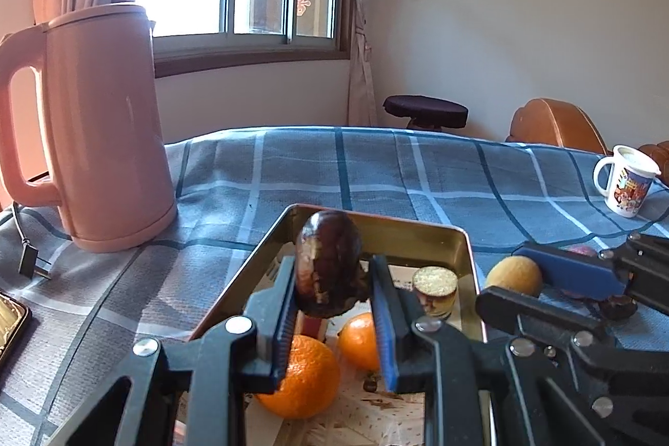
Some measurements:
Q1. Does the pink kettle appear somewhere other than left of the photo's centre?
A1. No.

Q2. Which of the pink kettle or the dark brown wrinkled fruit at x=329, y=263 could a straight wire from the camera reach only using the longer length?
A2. The pink kettle.

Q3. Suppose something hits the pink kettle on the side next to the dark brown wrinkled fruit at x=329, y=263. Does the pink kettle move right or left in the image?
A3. Left.

